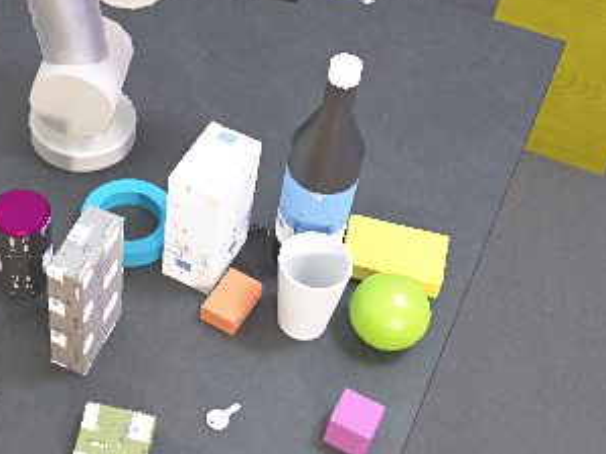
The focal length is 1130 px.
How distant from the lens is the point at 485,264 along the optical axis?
2.52 metres

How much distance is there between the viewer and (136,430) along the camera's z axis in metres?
1.15

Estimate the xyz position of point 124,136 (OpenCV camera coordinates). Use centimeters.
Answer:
(-21.7, -11.1, 139.0)

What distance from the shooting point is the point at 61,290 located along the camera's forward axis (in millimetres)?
1103

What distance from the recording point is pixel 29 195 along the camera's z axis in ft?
3.93

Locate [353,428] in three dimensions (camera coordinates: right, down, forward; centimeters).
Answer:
(4.8, 20.0, 117.3)

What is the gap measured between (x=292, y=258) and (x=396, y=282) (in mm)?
110

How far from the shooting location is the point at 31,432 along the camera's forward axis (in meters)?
1.16

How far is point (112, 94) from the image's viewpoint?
1308 millimetres

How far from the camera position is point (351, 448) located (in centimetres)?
119.4

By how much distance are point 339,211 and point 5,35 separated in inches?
22.92

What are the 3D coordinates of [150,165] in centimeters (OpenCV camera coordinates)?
(-18.7, -7.7, 141.2)

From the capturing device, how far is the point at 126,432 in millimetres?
1148

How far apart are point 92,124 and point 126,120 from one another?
0.266ft

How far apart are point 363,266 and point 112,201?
0.30 m

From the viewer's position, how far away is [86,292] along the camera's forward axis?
1100 mm
